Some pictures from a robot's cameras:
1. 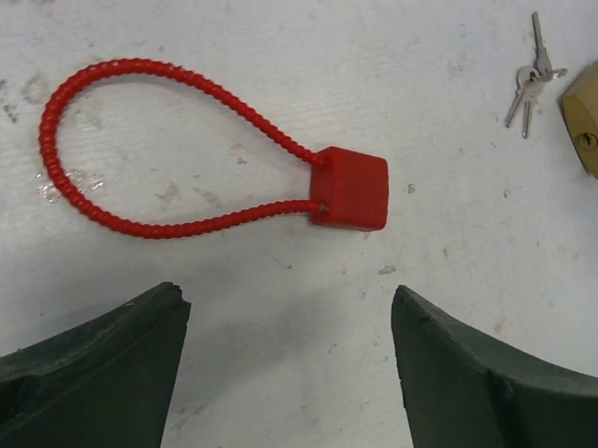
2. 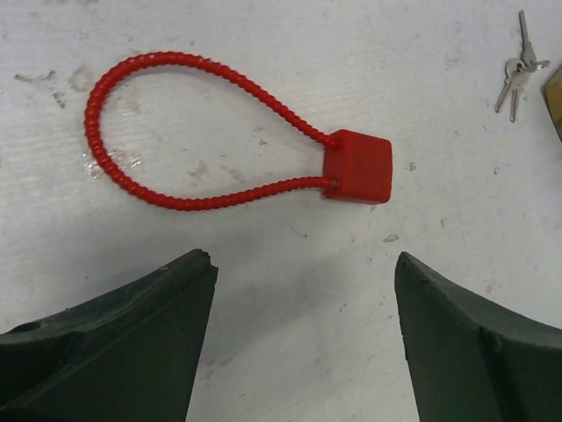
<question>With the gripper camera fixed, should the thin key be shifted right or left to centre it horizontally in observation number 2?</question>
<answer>Left</answer>
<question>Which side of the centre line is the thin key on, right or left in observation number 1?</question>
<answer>Right</answer>
